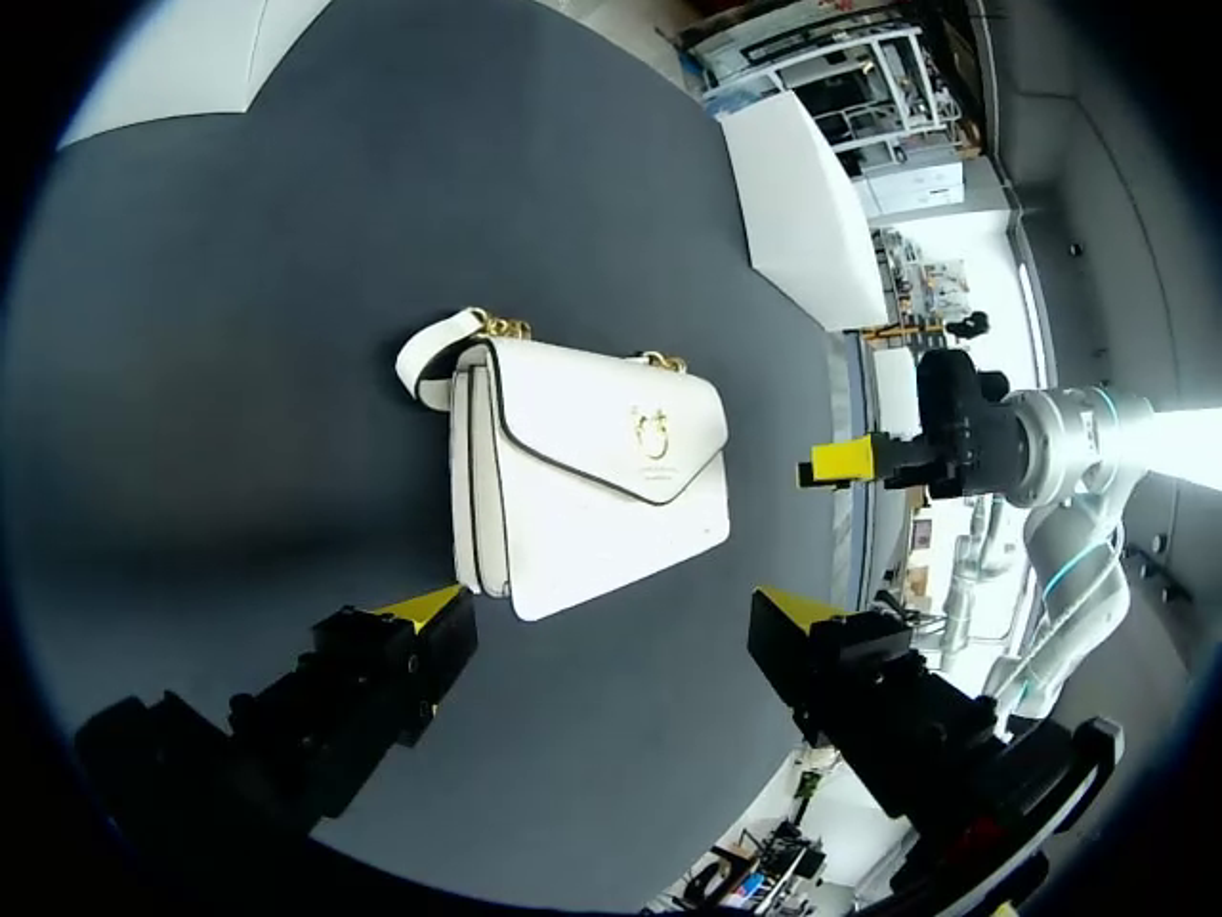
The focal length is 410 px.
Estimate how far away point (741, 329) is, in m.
0.466
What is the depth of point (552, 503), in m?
0.197
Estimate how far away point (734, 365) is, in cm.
44.4
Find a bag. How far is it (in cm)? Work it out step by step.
Location: (583, 480)
Edge pixels: (546, 343), (618, 587)
Span in pixels = √((618 − 546)² + (587 − 343)²) = 254 px
Physical span ≈ 14.2 cm
Distance = focal length × physical span ÷ span in pixels = 410 × 14.2 ÷ 254 = 22.9 cm
